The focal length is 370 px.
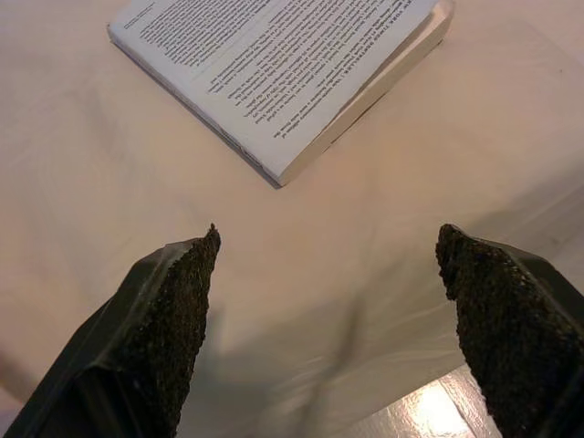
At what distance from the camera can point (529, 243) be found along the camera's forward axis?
172mm

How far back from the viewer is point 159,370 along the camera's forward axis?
0.217 feet

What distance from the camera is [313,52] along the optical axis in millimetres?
217

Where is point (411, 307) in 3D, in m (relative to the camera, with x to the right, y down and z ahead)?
(0.057, 0.044, 0.172)

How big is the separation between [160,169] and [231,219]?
2.19 inches

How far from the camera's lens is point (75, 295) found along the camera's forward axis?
180 millimetres

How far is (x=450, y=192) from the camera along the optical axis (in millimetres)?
176

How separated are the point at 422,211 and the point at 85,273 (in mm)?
171

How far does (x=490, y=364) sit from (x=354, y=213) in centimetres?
10.6

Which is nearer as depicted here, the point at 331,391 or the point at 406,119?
the point at 331,391

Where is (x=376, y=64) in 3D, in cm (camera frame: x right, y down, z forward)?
(4.8, -8.5, 20.4)

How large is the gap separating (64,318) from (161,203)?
0.236 ft

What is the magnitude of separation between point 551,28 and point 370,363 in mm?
209

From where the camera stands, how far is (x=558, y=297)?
0.065 metres

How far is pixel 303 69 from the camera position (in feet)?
0.701

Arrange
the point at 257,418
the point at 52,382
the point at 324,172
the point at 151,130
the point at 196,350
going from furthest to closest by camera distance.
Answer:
the point at 151,130, the point at 324,172, the point at 257,418, the point at 196,350, the point at 52,382

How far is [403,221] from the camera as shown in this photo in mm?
173

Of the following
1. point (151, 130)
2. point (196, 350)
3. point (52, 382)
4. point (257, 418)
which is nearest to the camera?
point (52, 382)

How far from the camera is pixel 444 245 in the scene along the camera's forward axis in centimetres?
10.6

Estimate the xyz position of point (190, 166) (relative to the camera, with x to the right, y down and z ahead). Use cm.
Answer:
(-5.7, -2.8, 20.5)

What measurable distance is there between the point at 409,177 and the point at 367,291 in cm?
6.0

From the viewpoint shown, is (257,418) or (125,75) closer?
(257,418)

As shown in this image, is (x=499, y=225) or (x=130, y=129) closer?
(x=499, y=225)
